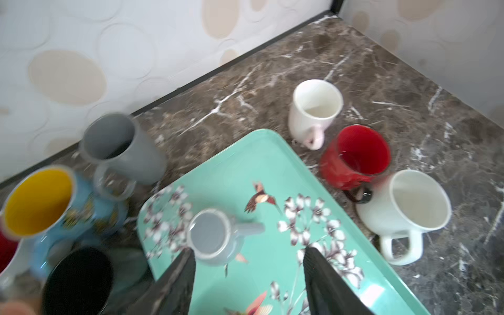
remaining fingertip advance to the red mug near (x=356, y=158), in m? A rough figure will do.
0.25 m.

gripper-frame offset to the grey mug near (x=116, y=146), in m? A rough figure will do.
0.22 m to the left, 0.03 m down and 0.21 m forward.

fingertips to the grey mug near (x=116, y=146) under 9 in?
No.

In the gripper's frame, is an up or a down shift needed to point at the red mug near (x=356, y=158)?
Down.

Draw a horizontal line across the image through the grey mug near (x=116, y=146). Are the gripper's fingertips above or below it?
Below.

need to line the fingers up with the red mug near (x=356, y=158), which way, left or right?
Right.

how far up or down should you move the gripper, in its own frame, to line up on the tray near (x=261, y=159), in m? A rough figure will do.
0.08 m down.

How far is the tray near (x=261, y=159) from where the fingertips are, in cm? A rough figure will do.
27 cm.

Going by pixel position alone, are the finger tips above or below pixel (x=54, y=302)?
Above.

